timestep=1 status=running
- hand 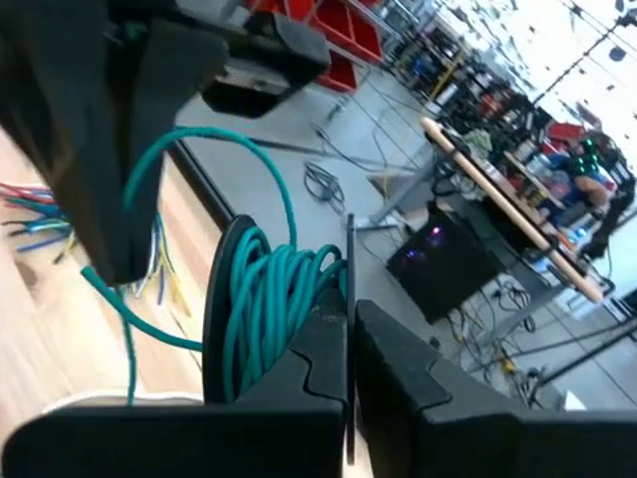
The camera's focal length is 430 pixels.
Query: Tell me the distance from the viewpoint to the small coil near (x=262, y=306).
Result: Approx. 0.4 feet.
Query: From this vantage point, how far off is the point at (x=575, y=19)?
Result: Approx. 13.6 feet.
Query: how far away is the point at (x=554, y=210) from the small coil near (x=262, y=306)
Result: Approx. 8.2 feet.
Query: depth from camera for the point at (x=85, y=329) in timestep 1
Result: Approx. 1.1 feet.
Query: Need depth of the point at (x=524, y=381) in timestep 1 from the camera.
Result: Approx. 8.7 feet.
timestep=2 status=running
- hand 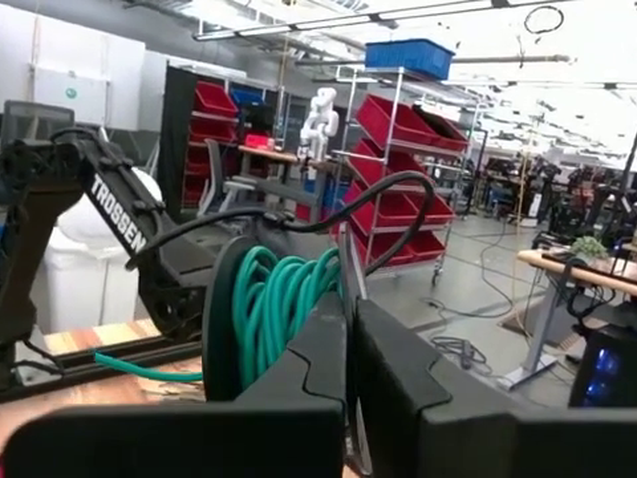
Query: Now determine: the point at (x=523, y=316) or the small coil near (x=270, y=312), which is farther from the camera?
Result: The point at (x=523, y=316).
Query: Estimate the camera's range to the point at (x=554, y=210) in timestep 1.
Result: Approx. 7.5 feet.
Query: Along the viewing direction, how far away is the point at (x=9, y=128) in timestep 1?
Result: Approx. 0.4 feet.
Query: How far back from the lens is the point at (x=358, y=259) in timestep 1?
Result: Approx. 8.0 feet.
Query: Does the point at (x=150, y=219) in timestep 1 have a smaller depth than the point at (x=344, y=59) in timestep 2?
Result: Yes.
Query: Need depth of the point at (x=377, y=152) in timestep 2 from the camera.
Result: Approx. 10.3 feet.
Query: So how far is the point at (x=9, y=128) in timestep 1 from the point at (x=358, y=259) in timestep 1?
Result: Approx. 7.7 feet.
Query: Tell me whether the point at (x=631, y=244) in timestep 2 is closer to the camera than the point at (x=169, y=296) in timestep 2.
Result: No.
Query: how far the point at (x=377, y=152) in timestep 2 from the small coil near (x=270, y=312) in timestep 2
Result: Approx. 10.2 feet.
